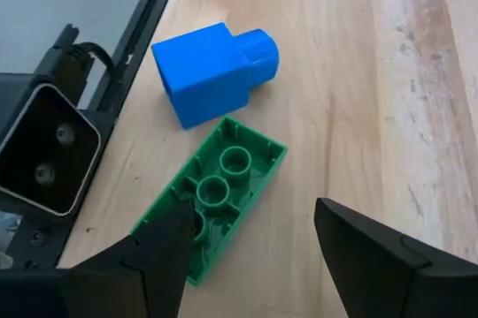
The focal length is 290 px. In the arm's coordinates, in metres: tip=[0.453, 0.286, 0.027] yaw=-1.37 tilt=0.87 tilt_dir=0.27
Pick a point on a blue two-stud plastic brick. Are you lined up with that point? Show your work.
Blue two-stud plastic brick: at (216, 64)
Spot straight below the gripper: (253, 223)
Error right in the image ≈ -0.013 m
Error up in the image ≈ 0.062 m
Image right, in the arm's axes = (cos(yaw), sin(yaw)) = (cos(-1.37), sin(-1.37)) = (0.199, -0.980)
Image up, in the arm's axes = (-sin(yaw), cos(yaw)) = (0.980, 0.199)
Move = error right × image right + error up × image up = -0.013 × (0.199, -0.980) + 0.062 × (0.980, 0.199) = (0.058, 0.025) m
Target = tip + move = (0.453, 0.286) + (0.058, 0.025) = (0.511, 0.311) m
Distance to move = √(0.058² + 0.025²) = 0.063 m
Lined up (within 0.02 m)? 0.063 ≥ 0.02, so no
